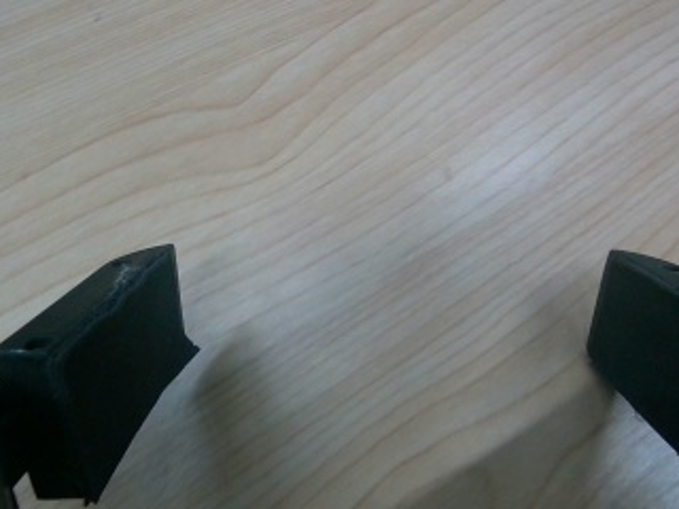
Pixel (527, 395) and pixel (325, 54): which one is nearer to the camera? Answer: Pixel (527, 395).
how far between pixel (153, 452) and pixel (325, 54)
[cm] Answer: 12.2 cm.
Which of pixel (510, 162) and pixel (153, 452) is at the front, depth-wise? Answer: Pixel (153, 452).
dist pixel (189, 382) to pixel (79, 247), in cm? Answer: 5.1 cm.
